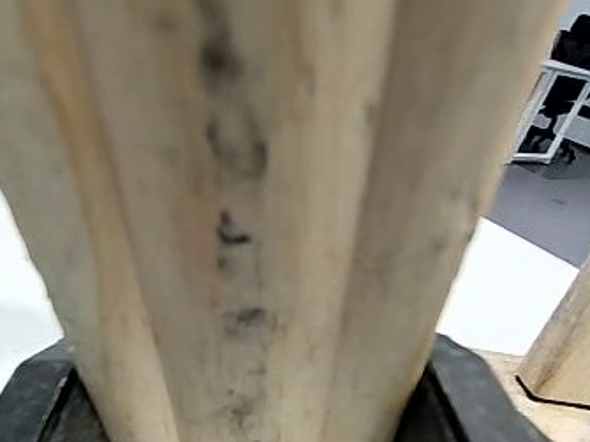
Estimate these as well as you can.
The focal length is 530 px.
Q1. I need the actual distance from the spot at <358, 384> to the spot at <273, 370>, not the on-screen one. (in meters) Digits only.
A1. 0.012

Q2. How far into the scene is the spot at <358, 384>, counting from the camera? (in meters) Digits only.
A2. 0.064

Q3. the depth at the spot at <499, 425>? (in meters) Digits only.
A3. 0.061

Q4. Find the depth of the spot at <284, 375>. (in meters) Digits only.
A4. 0.061

Q5. the depth at the spot at <273, 370>? (in meters) Digits only.
A5. 0.060

